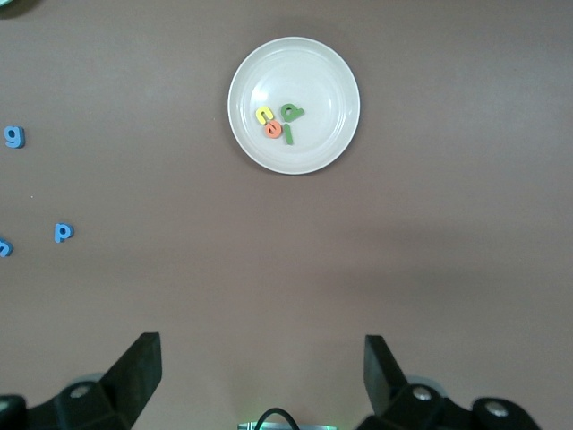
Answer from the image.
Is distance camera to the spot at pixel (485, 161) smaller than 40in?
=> Yes
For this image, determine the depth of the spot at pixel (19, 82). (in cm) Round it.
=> 53cm
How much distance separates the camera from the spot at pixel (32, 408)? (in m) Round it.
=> 0.11m
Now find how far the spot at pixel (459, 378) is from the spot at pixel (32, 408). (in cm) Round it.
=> 72cm
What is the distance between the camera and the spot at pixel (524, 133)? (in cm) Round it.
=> 56cm
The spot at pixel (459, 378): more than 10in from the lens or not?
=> Yes
